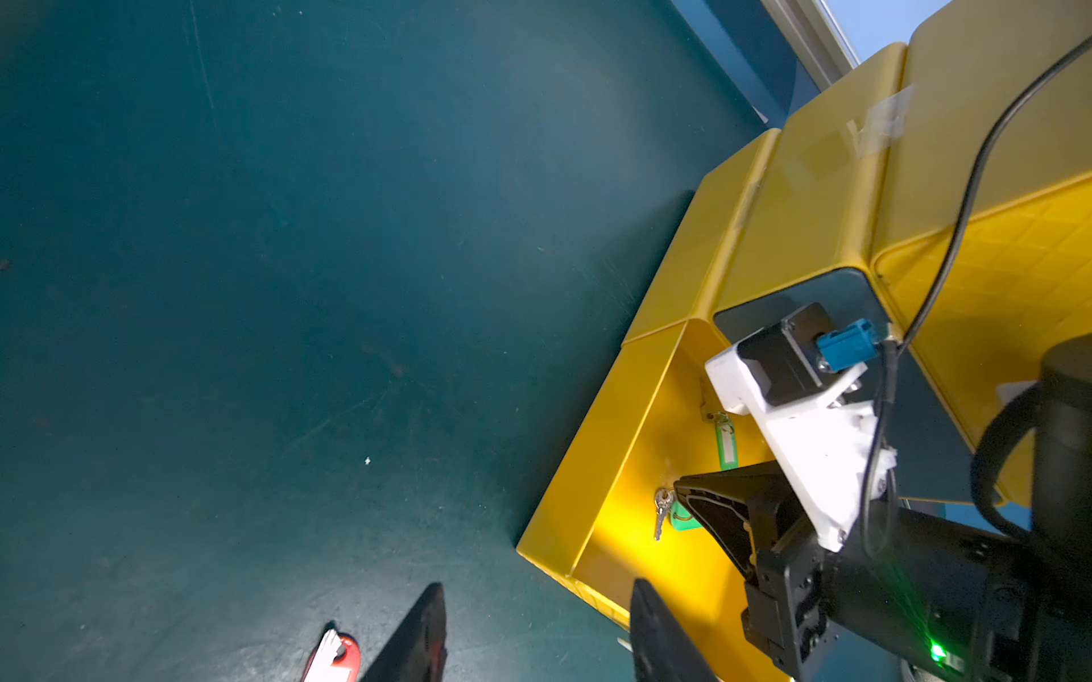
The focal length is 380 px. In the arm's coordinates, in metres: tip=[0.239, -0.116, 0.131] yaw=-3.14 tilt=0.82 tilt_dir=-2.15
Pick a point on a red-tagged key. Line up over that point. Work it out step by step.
Red-tagged key: pixel (335, 656)
Where the gripper would land: (421, 507)
Gap right in the picture ≈ -0.035 m
Gap up in the picture ≈ -0.056 m
Picture right, in the arm's axes = (cos(yaw), sin(yaw)) = (cos(-3.14), sin(-3.14)) = (-1.000, -0.002)
Picture up, in the arm's axes = (-sin(yaw), cos(yaw)) = (0.002, -1.000)
Move = gap right × picture right + gap up × picture up = -0.035 × (-1.000, -0.002) + (-0.056) × (0.002, -1.000) = (0.035, 0.056) m
Goal = tip + move = (0.239, -0.116) + (0.035, 0.056) = (0.274, -0.060) m
Distance to move = √(0.035² + 0.056²) = 0.066 m
Lined up before the move (within 0.02 m)? 0.066 ≥ 0.02, so no
